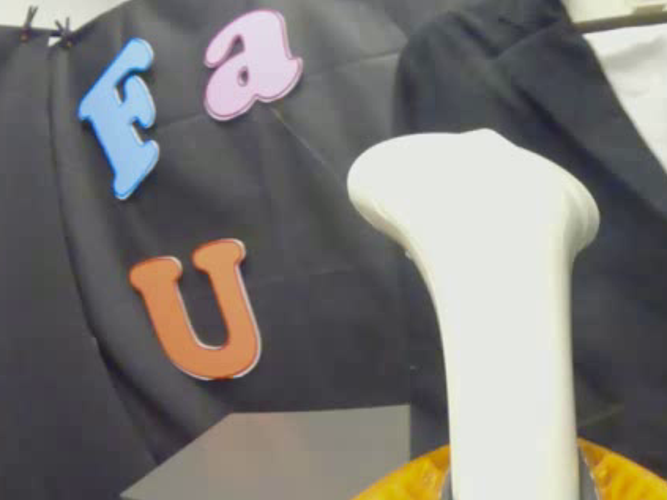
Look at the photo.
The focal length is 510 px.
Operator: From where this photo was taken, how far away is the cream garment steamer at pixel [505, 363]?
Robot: Somewhere near 0.108 m.
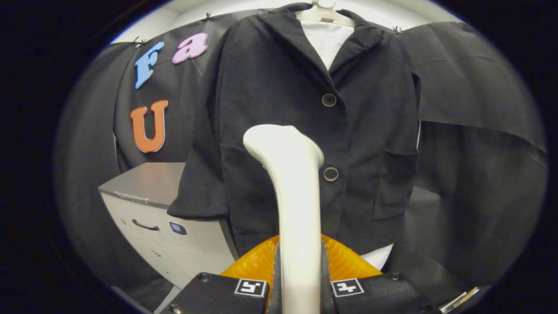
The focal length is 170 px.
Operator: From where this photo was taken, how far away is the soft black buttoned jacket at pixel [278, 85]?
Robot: Somewhere near 0.219 m.
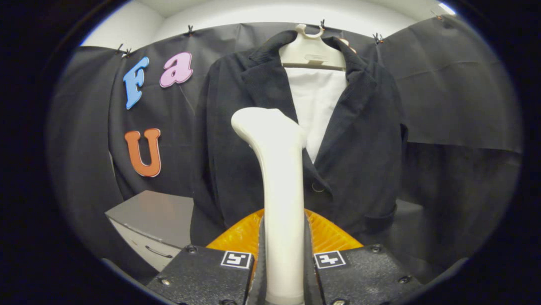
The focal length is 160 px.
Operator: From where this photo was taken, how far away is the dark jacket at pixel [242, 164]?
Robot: Somewhere near 0.232 m.
